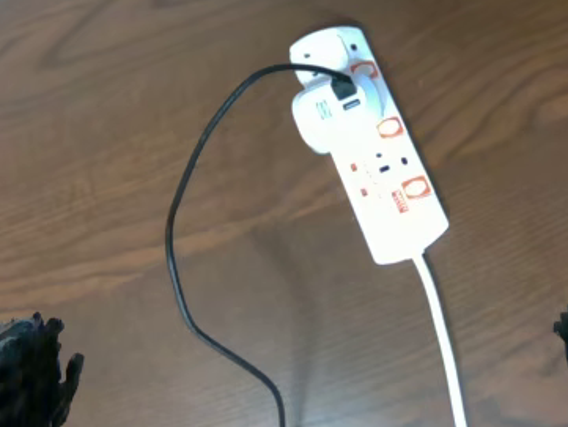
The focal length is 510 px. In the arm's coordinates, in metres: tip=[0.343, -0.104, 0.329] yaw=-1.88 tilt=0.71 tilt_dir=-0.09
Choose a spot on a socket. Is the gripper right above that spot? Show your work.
Socket: at (370, 170)
Where the gripper would land: (371, 309)
Offset right in the picture: about 0.003 m
Offset up in the picture: about 0.108 m
Picture right, in the arm's axes = (cos(yaw), sin(yaw)) = (cos(-1.88), sin(-1.88)) = (-0.304, -0.953)
Picture up, in the arm's axes = (-sin(yaw), cos(yaw)) = (0.953, -0.304)
Move = offset right * picture right + offset up * picture up = 0.003 * (-0.304, -0.953) + 0.108 * (0.953, -0.304) = (0.102, -0.036) m
Target = tip + move = (0.343, -0.104) + (0.102, -0.036) = (0.445, -0.140) m
Length of the move = sqrt(0.102^2 + (-0.036)^2) = 0.108 m
Lined up (within 0.02 m)? 0.108 >= 0.02, so no
